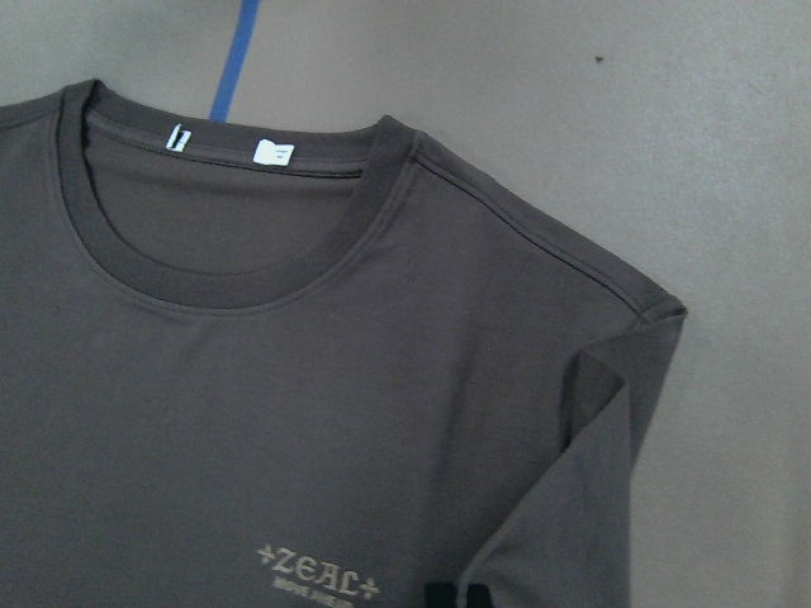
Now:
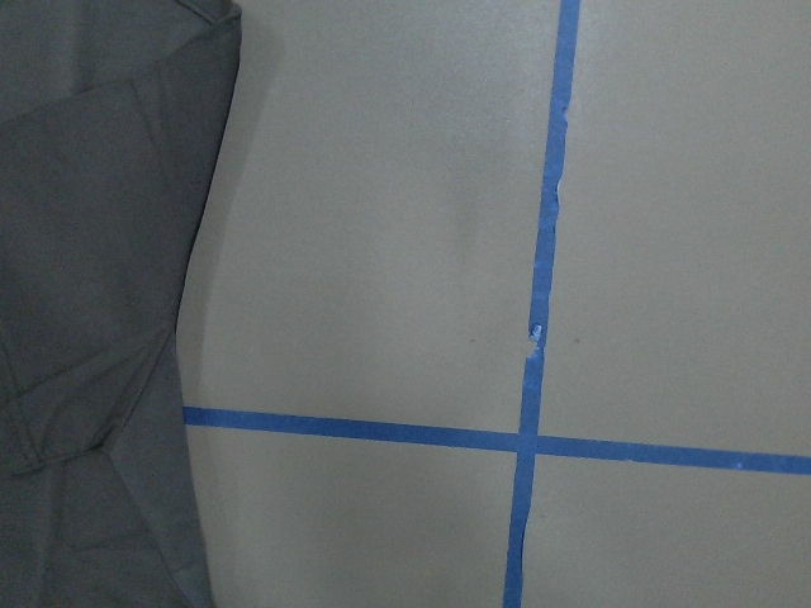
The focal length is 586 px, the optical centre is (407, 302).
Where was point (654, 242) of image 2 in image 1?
out of view
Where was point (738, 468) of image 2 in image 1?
out of view
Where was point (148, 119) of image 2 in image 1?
[536, 409]
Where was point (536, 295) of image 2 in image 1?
out of view
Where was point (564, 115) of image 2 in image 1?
out of view
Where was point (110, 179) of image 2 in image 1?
[480, 476]
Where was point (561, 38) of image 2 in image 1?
out of view
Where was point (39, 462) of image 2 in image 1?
out of view
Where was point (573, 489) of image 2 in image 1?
out of view
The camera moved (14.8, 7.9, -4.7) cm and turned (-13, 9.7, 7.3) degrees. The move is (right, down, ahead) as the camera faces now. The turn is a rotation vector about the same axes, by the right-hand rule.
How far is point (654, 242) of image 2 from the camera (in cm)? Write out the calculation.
Same point in image 1: out of view, so can't triangulate
Depth by eye: about 30.4 cm
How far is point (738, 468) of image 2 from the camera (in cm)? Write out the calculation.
Same point in image 1: out of view, so can't triangulate
Depth by eye: about 30.8 cm
